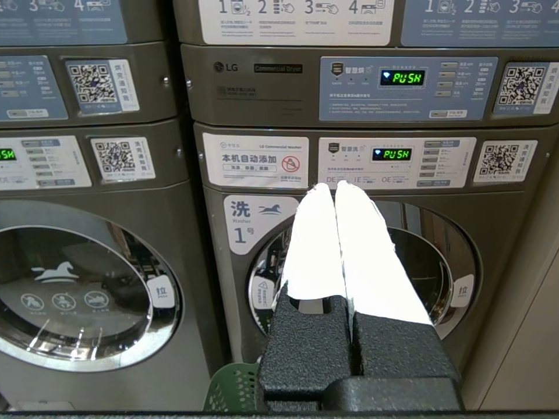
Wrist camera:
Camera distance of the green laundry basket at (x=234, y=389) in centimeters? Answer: 108.3 cm
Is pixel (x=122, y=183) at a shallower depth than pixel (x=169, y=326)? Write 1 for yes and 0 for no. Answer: 1
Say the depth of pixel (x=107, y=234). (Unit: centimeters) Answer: 81.9 cm
